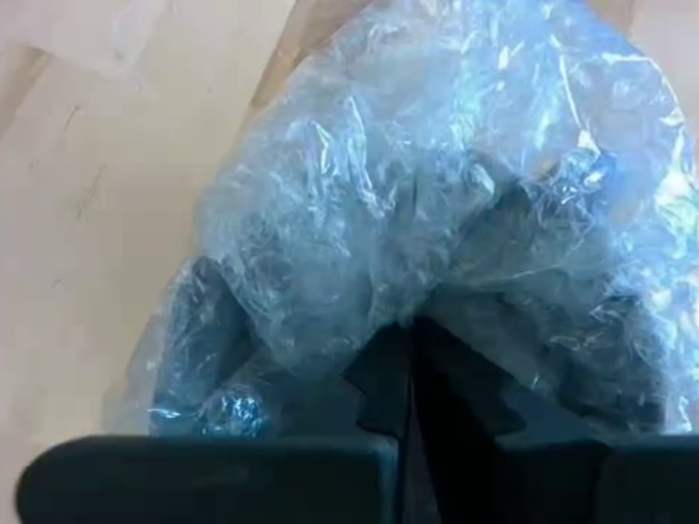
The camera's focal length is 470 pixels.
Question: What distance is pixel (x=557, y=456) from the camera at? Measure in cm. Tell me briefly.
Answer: It's about 4.1 centimeters away.

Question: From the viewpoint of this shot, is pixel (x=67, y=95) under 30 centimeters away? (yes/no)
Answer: Yes

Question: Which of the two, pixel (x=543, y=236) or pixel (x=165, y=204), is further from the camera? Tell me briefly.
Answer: Pixel (x=165, y=204), I'd say.

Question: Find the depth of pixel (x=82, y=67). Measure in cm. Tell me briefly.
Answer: Roughly 14.5 centimeters.

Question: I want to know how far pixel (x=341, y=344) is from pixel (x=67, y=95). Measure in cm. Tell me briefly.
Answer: Roughly 11.4 centimeters.

